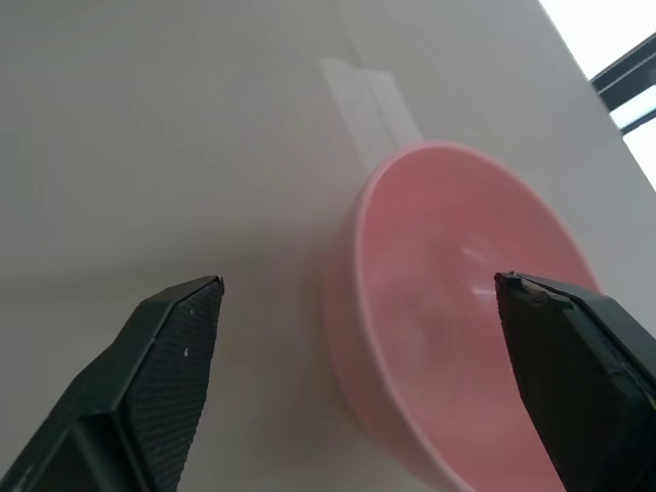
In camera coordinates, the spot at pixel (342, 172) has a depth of 0.229 m.
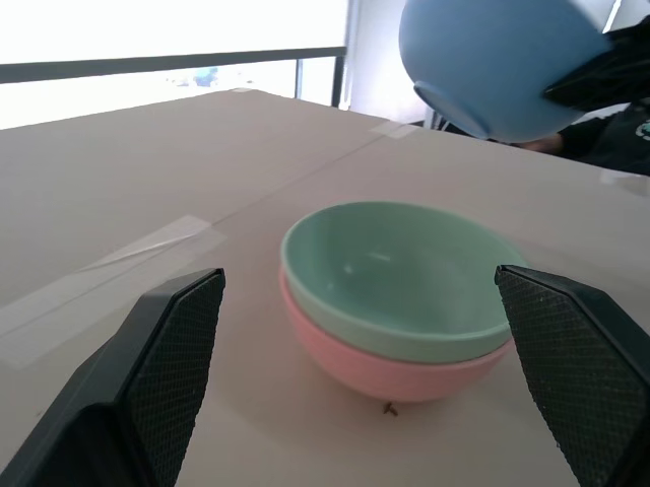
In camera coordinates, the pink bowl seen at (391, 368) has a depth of 0.171 m.
